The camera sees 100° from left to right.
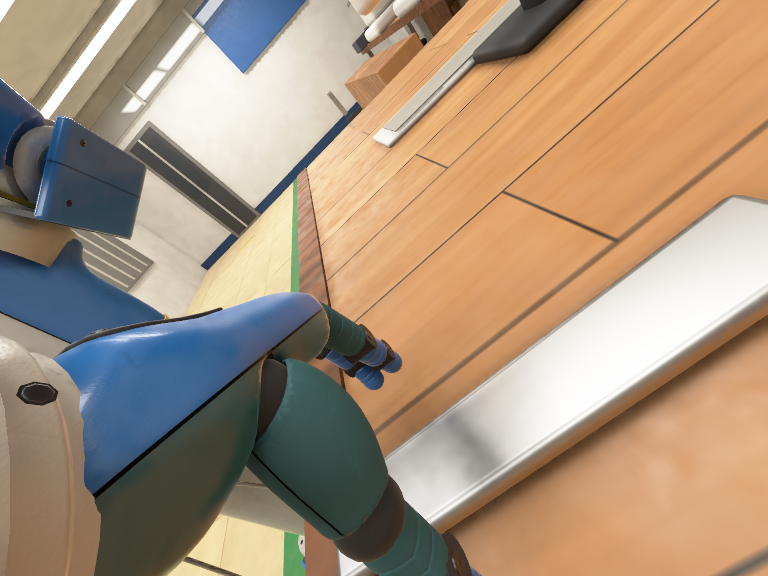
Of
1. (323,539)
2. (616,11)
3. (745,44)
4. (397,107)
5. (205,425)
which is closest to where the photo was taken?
(205,425)

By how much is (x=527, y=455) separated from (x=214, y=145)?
7.530 metres

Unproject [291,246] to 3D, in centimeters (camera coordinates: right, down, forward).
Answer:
(-109.0, -48.9, 379.2)

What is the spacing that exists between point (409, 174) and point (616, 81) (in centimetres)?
26.3

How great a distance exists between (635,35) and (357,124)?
2.883 feet

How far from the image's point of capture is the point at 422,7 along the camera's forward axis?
8.252 ft

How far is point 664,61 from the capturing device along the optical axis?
265 millimetres

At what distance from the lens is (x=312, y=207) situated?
760 mm

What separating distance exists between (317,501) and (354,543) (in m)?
0.017

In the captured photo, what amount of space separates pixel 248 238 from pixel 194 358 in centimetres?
680.1

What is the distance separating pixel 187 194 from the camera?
6.486 meters

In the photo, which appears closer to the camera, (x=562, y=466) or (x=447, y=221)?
(x=562, y=466)

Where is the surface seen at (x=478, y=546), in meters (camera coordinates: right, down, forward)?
(0.044, 0.121, 0.150)

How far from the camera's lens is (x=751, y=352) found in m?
0.129

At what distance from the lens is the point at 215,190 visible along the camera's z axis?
656.8 cm

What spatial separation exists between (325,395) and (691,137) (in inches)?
10.80

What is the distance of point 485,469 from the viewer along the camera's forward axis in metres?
0.154

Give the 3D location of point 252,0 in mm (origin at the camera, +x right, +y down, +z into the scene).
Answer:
(-2181, -4769, 5337)

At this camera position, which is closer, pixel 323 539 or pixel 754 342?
pixel 754 342

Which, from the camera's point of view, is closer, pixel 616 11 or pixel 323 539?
pixel 323 539

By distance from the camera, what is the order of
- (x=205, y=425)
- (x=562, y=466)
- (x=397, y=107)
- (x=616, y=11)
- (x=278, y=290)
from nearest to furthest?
(x=205, y=425) → (x=562, y=466) → (x=616, y=11) → (x=397, y=107) → (x=278, y=290)

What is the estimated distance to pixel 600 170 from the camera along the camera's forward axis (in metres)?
0.240

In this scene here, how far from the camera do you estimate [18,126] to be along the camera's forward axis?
1.006 ft
